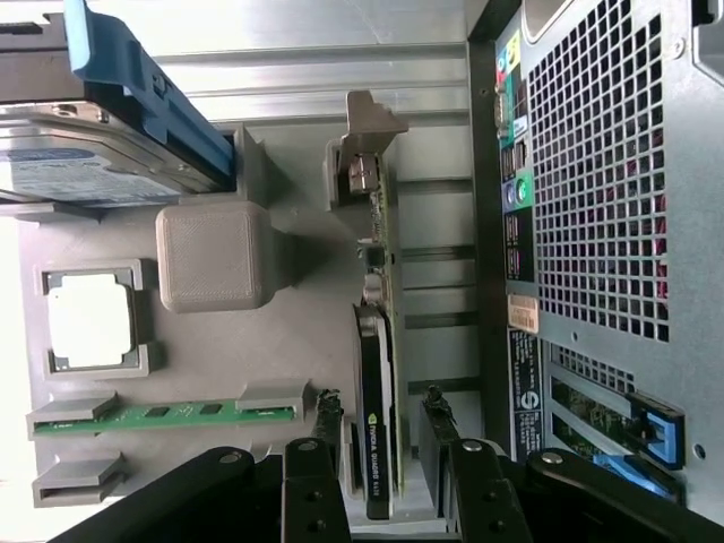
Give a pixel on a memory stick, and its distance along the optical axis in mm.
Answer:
(170, 414), 238 mm

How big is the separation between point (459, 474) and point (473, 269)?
18.3 centimetres

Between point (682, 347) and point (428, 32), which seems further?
point (428, 32)

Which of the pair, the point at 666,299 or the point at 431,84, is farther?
the point at 431,84

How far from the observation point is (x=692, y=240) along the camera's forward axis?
0.114m

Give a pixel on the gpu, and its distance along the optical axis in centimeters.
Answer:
(373, 352), 18.5 centimeters

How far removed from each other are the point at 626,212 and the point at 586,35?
0.220ft

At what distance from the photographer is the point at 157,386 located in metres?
0.255

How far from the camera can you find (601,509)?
0.085 meters

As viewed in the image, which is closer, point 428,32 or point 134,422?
point 134,422

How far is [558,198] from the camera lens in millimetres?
184

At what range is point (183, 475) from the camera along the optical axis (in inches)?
3.55

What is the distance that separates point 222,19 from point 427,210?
162mm

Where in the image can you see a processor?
(93, 324)

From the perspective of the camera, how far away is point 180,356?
0.255 metres

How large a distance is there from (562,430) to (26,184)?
0.275m

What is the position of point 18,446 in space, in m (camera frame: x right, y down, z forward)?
(-0.203, 0.101, 0.261)

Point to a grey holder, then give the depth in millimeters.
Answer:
(275,395), 242 millimeters

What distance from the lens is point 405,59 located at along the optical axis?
260 millimetres

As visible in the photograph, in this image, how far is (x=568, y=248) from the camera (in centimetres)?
17.8

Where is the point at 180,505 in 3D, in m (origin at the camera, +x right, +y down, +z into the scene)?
(-0.033, 0.042, 0.081)
